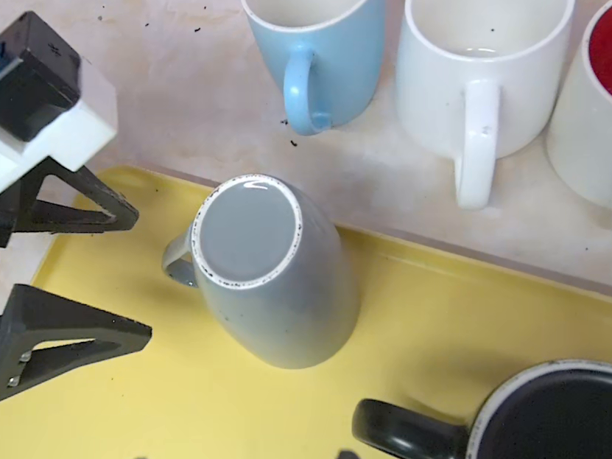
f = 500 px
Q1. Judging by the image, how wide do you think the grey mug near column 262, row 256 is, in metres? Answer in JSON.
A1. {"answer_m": 0.068}

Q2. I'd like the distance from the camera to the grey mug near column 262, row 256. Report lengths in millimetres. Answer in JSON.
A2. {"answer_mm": 218}

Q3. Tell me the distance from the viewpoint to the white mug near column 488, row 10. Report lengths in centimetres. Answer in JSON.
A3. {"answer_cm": 29.5}

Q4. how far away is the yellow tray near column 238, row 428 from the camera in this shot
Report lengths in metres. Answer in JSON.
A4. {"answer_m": 0.286}

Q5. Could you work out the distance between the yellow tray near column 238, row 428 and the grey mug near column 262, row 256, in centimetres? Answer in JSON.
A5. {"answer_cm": 12.0}

